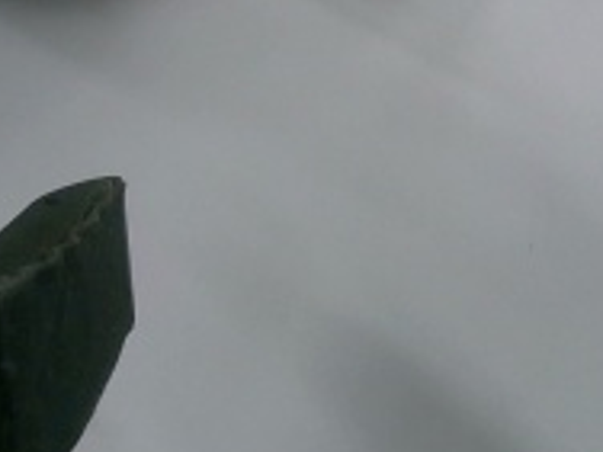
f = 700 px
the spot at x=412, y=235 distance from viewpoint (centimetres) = 16
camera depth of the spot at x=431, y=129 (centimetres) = 18
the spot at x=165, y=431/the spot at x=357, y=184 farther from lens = spot at x=357, y=184
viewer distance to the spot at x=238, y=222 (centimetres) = 17
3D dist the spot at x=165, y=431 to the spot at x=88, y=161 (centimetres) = 7
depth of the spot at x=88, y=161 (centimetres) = 17
